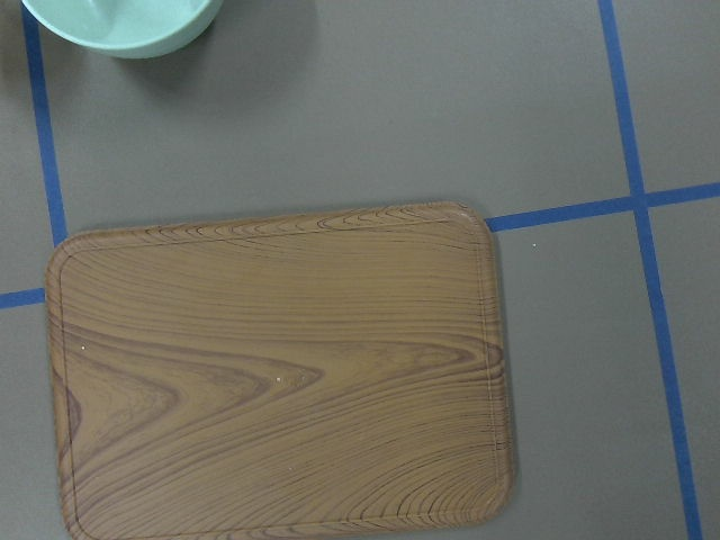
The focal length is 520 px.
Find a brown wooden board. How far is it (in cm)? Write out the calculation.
Position in the image: (286, 377)
Edge pixels: (54, 397), (503, 359)
Size in the image = sqrt((503 - 54)^2 + (397 - 359)^2) = 451 px
Real size: about 29.9 cm
Distance = focal length * real size / size in the image = 520 * 29.9 / 451 = 34.5 cm
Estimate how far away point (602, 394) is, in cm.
36.0
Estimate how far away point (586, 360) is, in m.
0.36
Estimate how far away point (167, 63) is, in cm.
36.2
